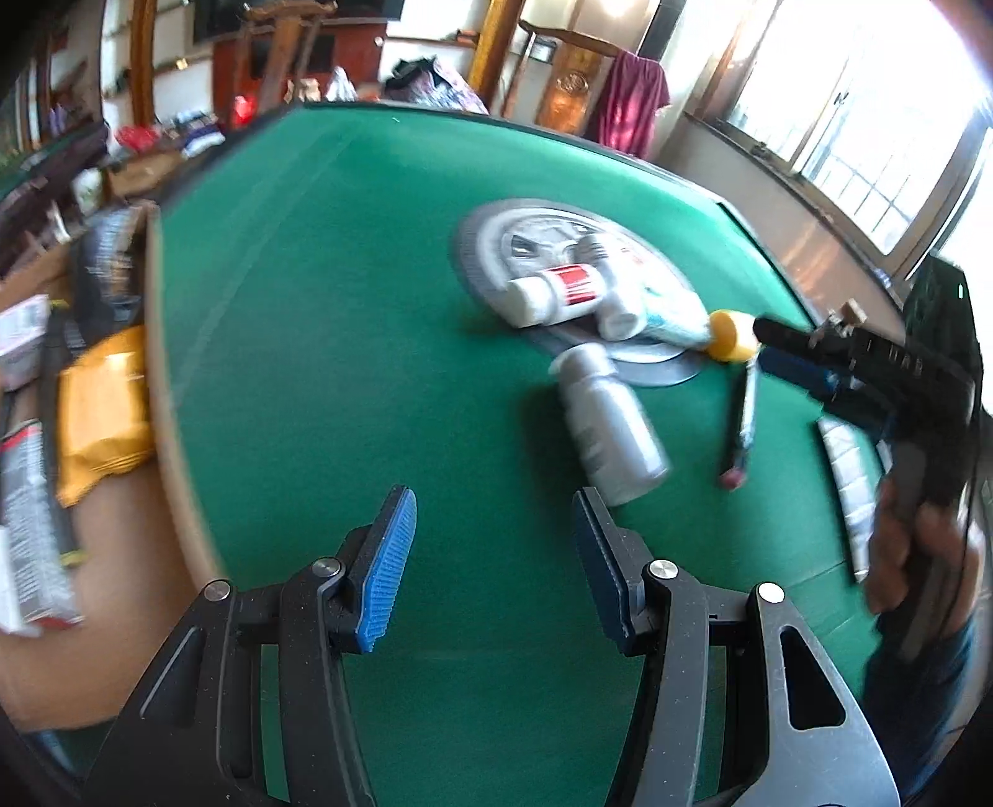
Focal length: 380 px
Would the white bottle at 622,455 go between two walls 9 cm apart? True or false?

true

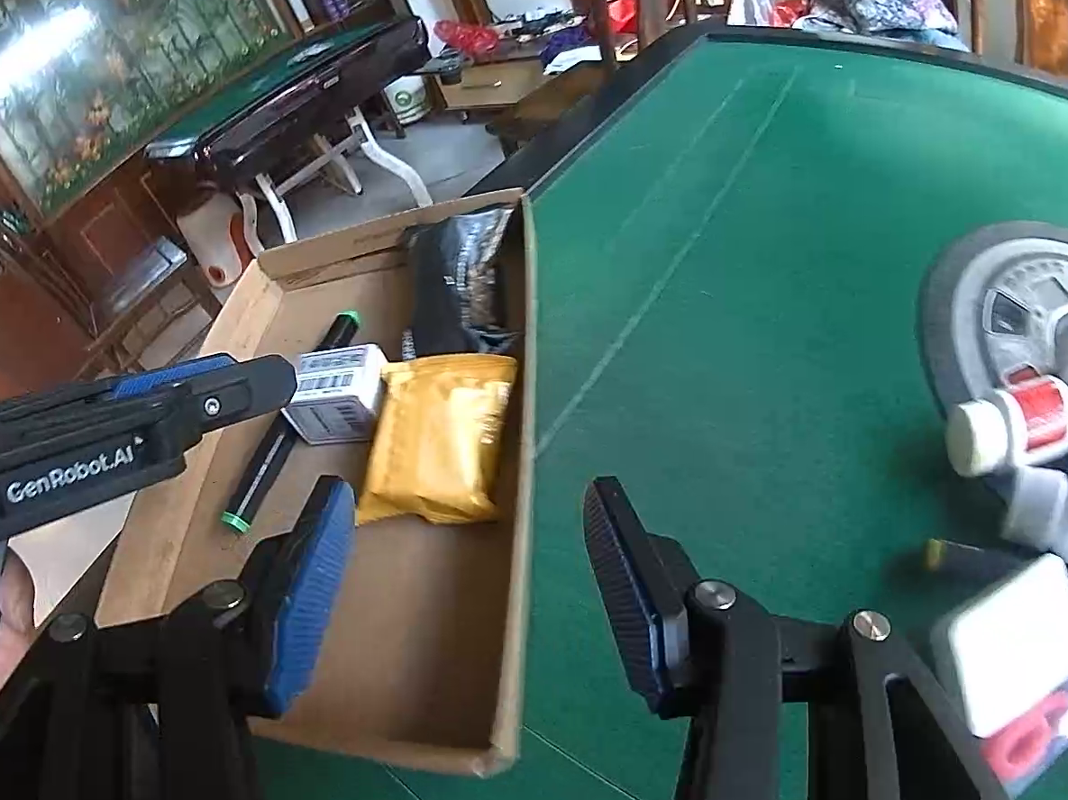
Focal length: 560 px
Would the yellow packet at 441,417 go between two walls 2.4 cm apart? True or false?

false

